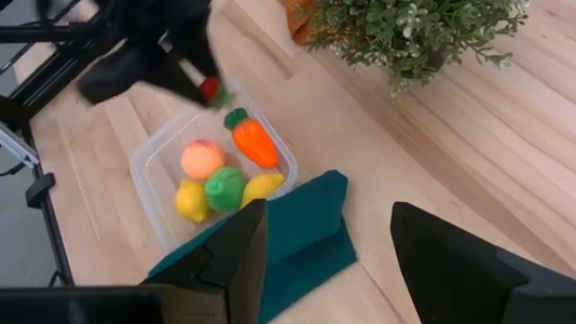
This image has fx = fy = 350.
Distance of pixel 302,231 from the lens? 12.4 inches
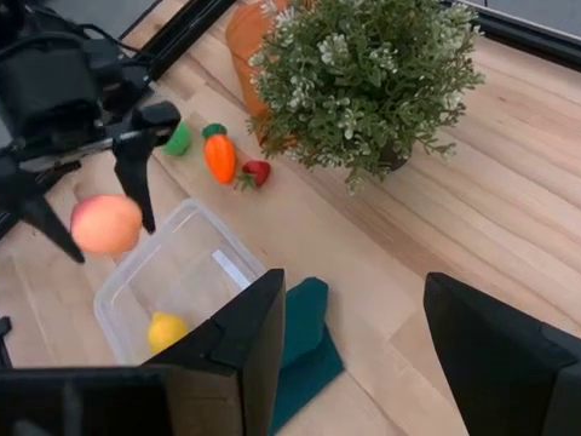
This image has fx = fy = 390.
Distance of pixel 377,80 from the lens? 11.0 inches
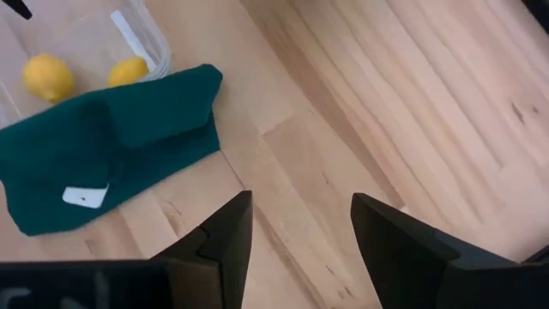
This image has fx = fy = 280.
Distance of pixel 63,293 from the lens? 1.4 inches
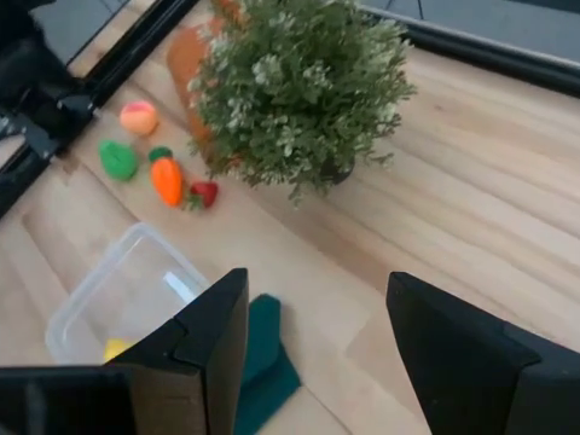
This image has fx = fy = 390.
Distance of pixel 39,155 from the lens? 25.5 inches
